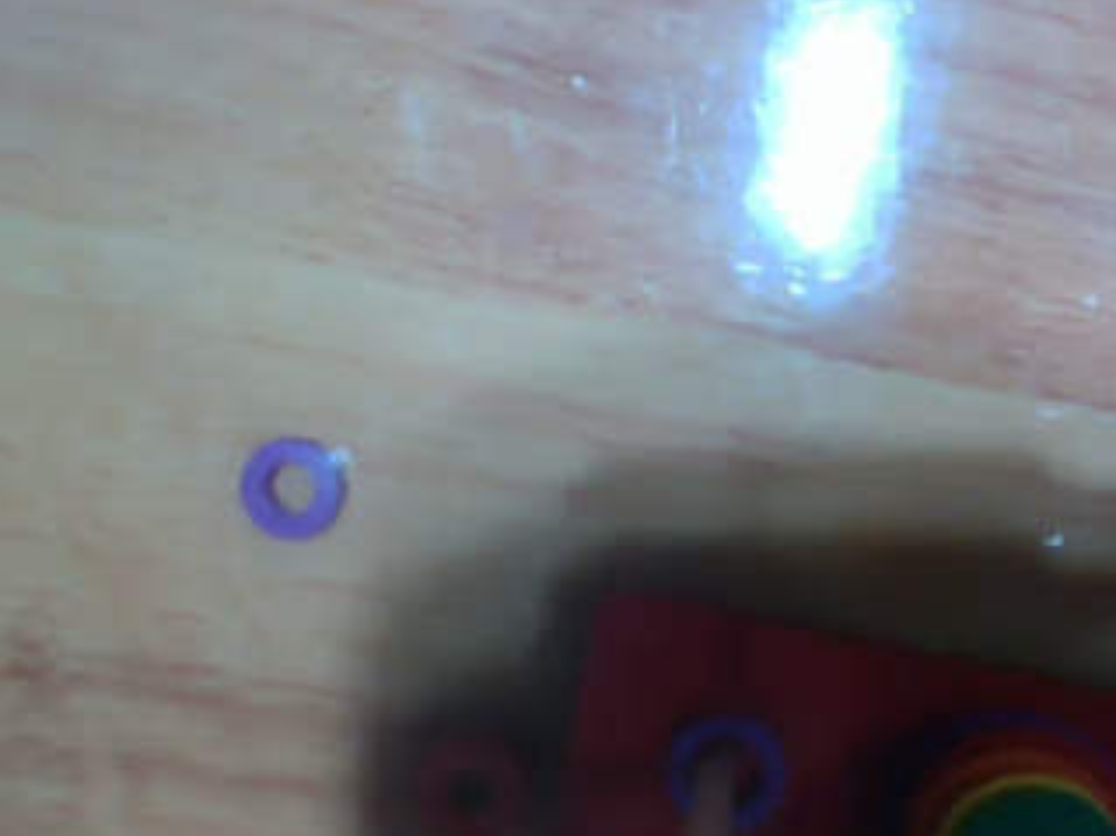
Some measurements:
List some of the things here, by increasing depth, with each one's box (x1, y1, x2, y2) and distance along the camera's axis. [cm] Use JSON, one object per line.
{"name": "purple ring", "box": [241, 437, 346, 542], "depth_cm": 30.8}
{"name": "purple ring", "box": [668, 714, 787, 829], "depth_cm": 31.7}

